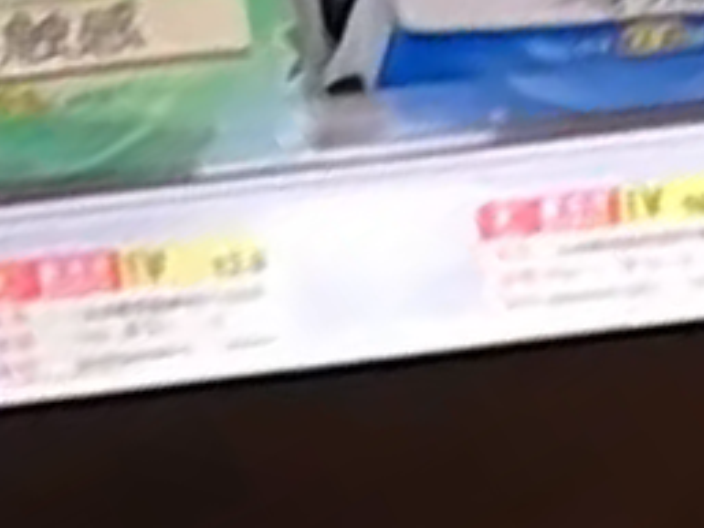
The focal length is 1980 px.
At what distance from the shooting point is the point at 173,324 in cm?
43.6

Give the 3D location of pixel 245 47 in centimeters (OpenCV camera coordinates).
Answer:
(-2.3, -4.7, 42.8)

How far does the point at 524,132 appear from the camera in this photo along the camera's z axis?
0.438 metres

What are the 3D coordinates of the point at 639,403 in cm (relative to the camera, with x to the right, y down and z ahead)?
(10.5, 5.1, 72.4)

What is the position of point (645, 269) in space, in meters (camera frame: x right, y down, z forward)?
(0.065, 0.001, 0.437)

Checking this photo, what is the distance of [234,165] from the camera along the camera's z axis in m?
0.436

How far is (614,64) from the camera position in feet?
1.407

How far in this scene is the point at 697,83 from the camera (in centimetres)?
43.5

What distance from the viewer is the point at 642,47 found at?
16.73 inches

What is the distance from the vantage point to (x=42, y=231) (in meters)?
0.436

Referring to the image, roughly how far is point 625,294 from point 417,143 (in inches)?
2.23

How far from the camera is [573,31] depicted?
419 millimetres

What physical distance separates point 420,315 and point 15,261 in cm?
8.9

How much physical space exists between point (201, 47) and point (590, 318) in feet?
0.341

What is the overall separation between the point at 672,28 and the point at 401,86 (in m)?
0.061

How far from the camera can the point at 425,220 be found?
1.435 ft
